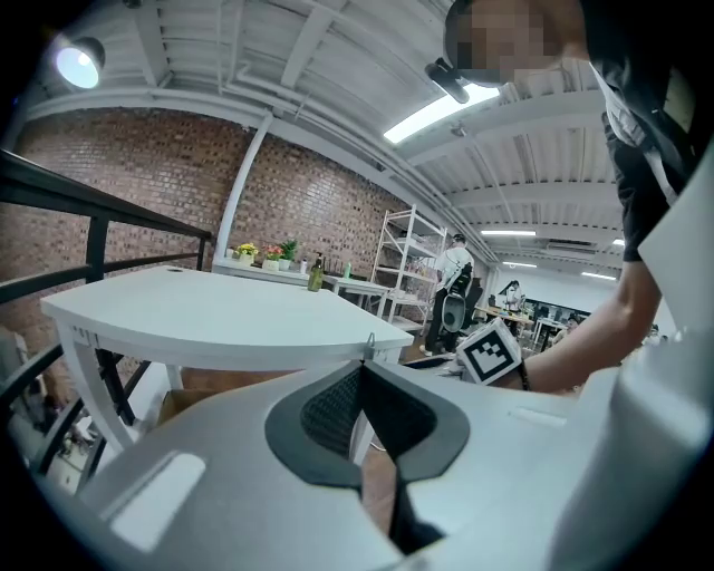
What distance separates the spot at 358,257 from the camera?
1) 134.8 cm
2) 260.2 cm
2
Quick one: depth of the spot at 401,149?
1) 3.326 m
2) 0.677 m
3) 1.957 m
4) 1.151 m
3
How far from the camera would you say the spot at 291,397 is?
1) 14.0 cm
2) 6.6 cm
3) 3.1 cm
2
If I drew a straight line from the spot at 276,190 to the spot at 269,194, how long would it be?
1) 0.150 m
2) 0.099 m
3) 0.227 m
2
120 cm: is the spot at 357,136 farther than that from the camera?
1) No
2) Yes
2
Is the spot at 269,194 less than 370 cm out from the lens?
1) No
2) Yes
2
